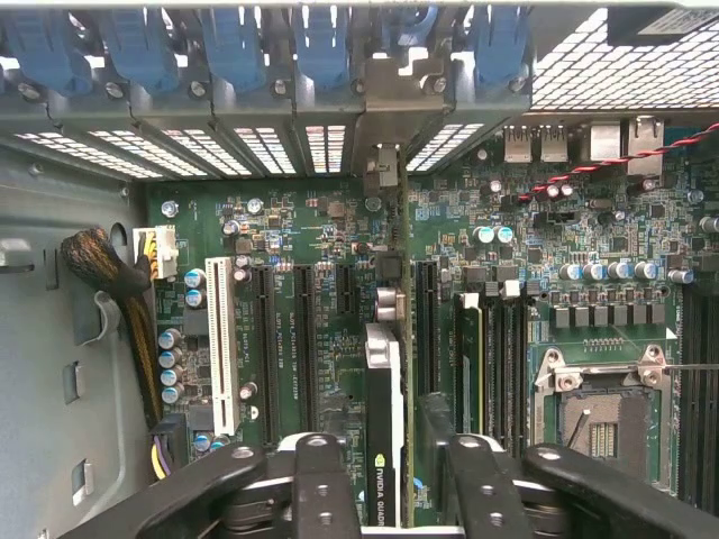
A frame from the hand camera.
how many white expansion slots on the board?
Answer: just one
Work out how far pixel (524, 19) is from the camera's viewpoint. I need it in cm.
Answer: 9.6 cm
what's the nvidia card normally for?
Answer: rendering graphics
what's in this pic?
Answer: A gripper reaching into an open computer case, with a green motherboard, an installed card and a row of blue plastic parts along the top.
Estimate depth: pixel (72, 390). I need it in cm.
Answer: 16.2 cm
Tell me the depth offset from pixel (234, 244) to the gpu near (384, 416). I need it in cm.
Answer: -6.2 cm
